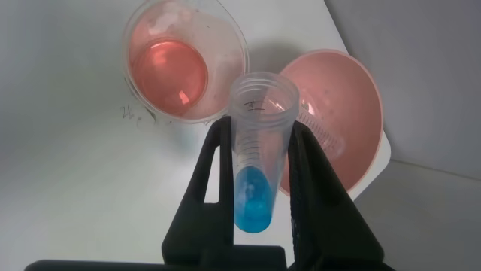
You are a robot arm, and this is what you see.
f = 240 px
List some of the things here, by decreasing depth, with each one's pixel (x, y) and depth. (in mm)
- pink bowl: [339, 92], 282 mm
- clear plastic cup: [183, 59], 248 mm

